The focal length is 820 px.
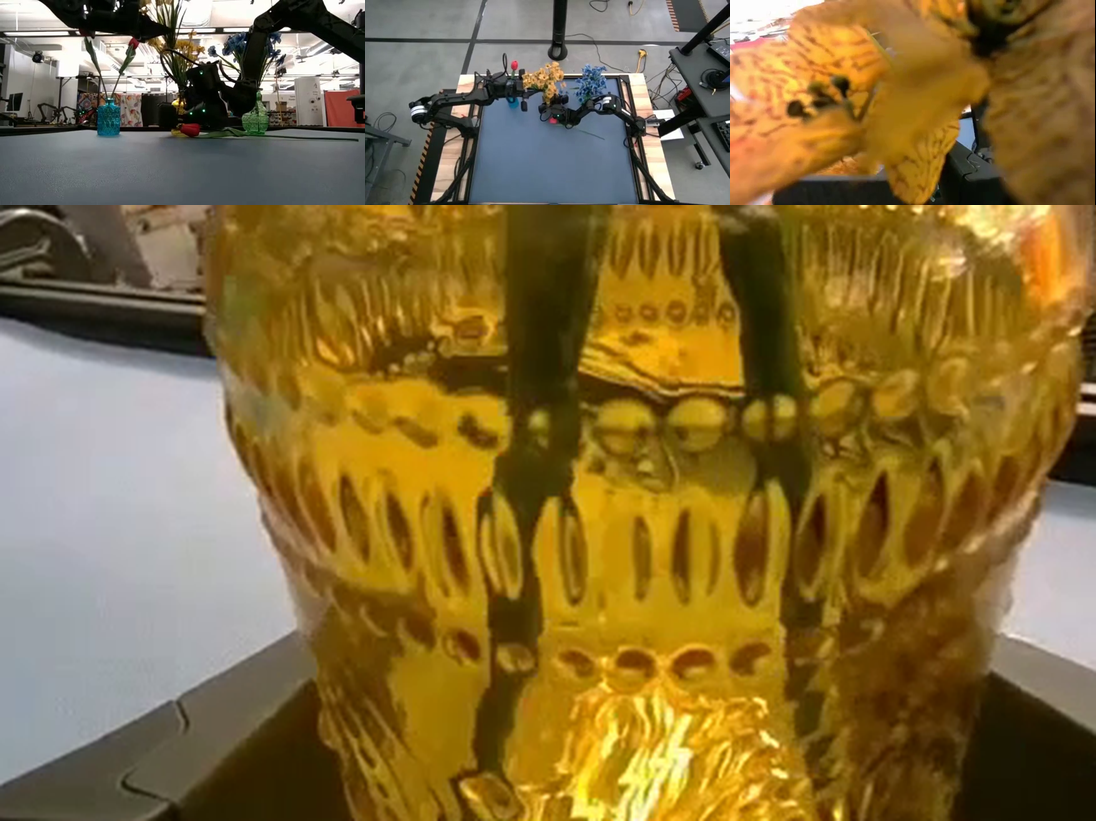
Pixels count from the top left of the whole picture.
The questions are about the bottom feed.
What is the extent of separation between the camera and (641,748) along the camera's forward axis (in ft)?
0.21

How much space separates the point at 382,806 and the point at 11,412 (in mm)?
268

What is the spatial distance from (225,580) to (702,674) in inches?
5.83

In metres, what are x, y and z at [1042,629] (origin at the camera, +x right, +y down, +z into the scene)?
(0.092, 0.021, 0.149)

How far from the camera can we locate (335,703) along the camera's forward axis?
0.07 m

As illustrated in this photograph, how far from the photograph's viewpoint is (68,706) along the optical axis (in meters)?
0.15

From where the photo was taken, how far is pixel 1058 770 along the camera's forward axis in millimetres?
74

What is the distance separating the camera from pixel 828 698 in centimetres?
6.4

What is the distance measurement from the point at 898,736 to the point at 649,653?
2.4 centimetres

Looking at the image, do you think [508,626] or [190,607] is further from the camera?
[190,607]

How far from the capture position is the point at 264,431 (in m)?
0.06

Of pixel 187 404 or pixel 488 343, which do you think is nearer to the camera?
pixel 488 343

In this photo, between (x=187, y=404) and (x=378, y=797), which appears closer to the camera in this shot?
(x=378, y=797)

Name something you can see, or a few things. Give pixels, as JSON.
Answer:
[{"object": "amber glass vase", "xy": [641, 507]}]

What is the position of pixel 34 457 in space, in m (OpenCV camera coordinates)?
(-0.154, -0.017, 0.247)

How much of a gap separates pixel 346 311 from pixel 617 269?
0.75 inches

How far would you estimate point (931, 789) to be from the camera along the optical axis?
2.91 inches

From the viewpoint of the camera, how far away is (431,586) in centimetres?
6.2
